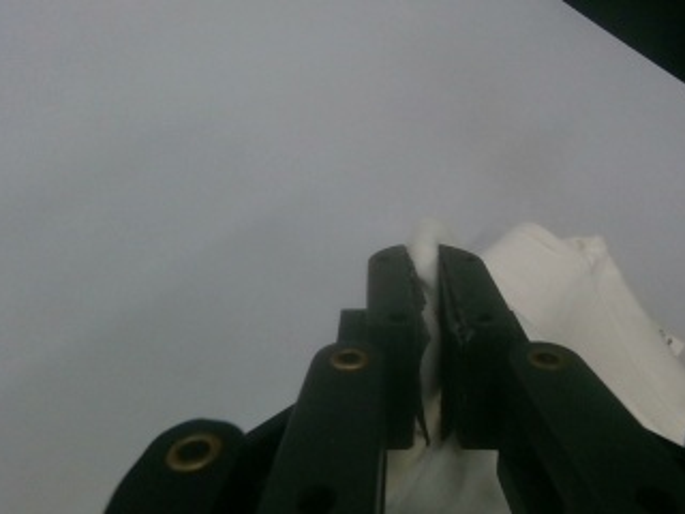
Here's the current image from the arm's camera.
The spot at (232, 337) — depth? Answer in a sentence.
The picture puts the spot at (232, 337) at a depth of 0.187 m.
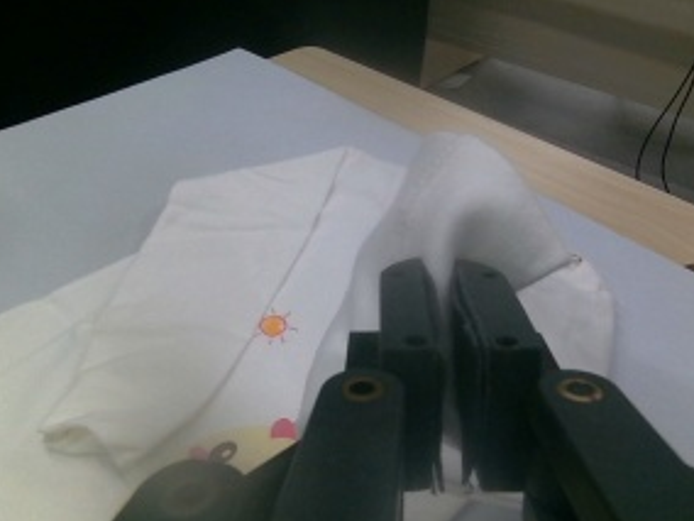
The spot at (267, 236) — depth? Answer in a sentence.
The picture puts the spot at (267, 236) at a depth of 0.371 m.
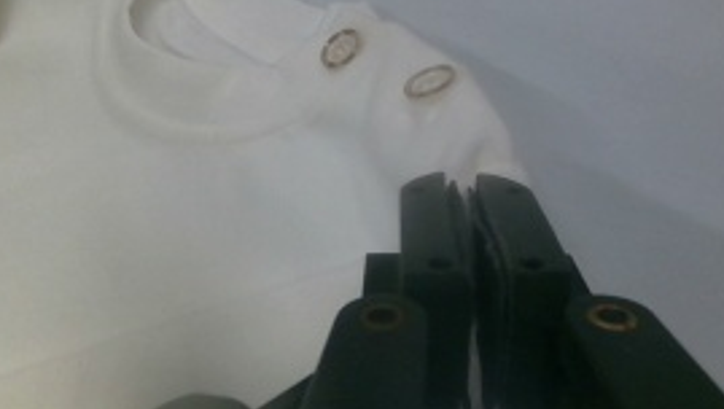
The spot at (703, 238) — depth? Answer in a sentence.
The picture puts the spot at (703, 238) at a depth of 0.113 m.
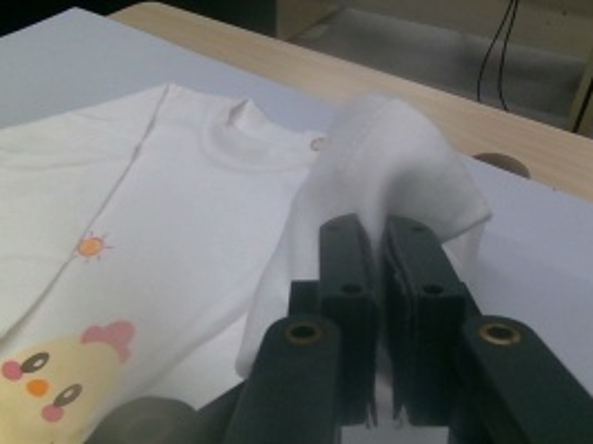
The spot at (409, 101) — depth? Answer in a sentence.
The picture puts the spot at (409, 101) at a depth of 0.441 m.
